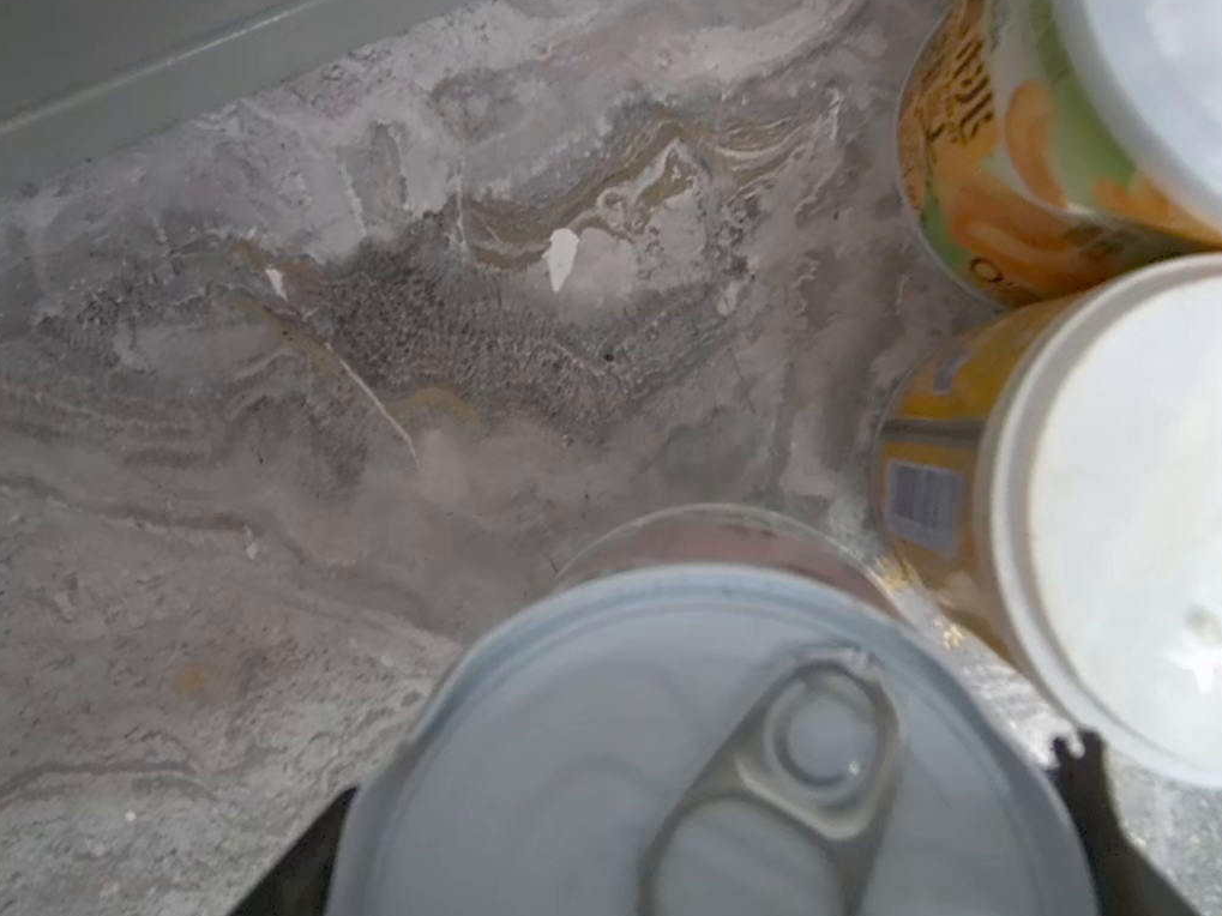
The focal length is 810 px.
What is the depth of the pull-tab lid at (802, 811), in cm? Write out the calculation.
True size ≈ 6.9 cm
Edges: (353, 811), (1063, 811)
Apparent size = 1063 − 353 = 710 px
Distance = focal length × true size / apparent size = 810 × 6.9 / 710 = 7.9 cm
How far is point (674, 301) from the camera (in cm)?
17.9
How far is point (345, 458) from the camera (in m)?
0.175
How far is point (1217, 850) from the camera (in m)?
0.176
